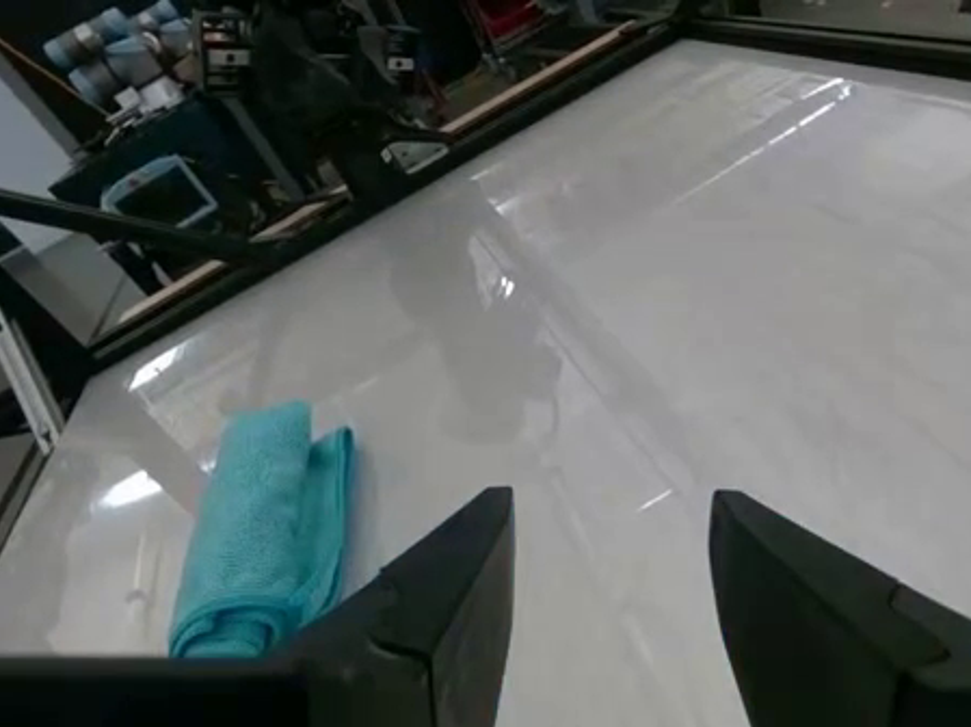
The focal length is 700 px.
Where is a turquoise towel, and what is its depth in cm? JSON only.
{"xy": [262, 563], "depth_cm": 31.2}
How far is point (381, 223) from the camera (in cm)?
71.8
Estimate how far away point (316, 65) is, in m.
0.526
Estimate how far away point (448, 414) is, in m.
0.400
